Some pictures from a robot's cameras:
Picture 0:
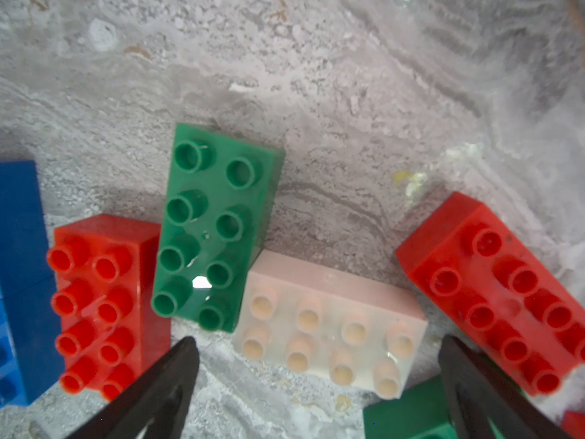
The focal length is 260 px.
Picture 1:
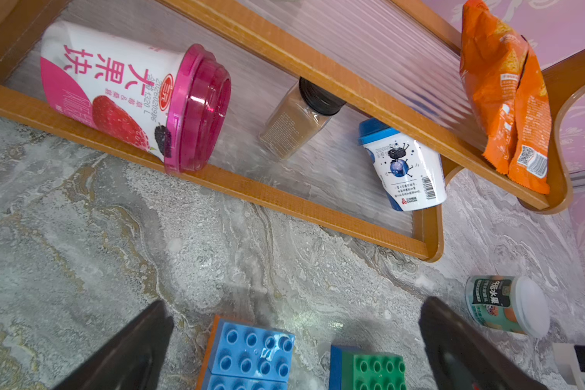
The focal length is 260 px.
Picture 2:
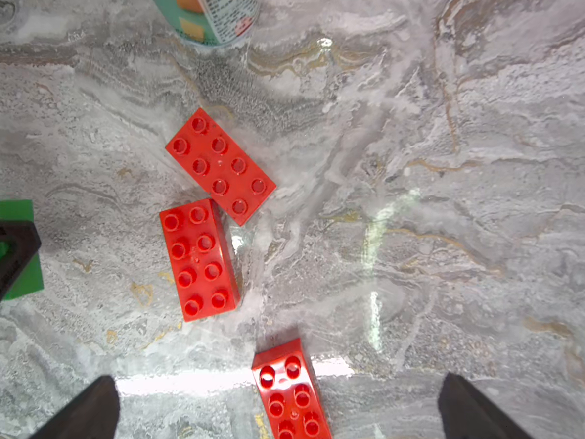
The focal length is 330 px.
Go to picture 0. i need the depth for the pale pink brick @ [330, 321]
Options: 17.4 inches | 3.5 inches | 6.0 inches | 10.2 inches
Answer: 3.5 inches
